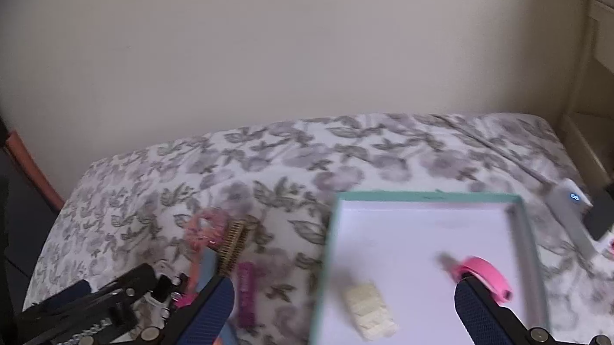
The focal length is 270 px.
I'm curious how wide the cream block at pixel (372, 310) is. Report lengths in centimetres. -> around 3.1 cm
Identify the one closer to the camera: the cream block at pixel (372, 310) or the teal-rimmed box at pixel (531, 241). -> the cream block
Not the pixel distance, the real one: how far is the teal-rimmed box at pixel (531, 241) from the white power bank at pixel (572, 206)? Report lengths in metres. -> around 0.096 m
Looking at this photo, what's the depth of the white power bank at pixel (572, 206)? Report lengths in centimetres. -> around 25.4 cm
